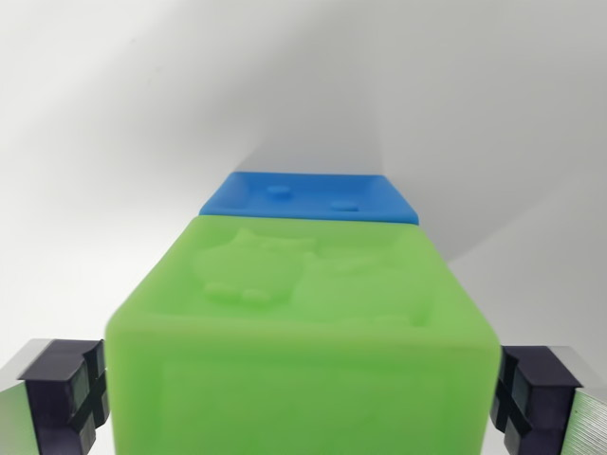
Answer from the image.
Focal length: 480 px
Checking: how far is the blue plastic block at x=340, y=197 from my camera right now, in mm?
The camera is 139 mm from the blue plastic block at x=340, y=197.

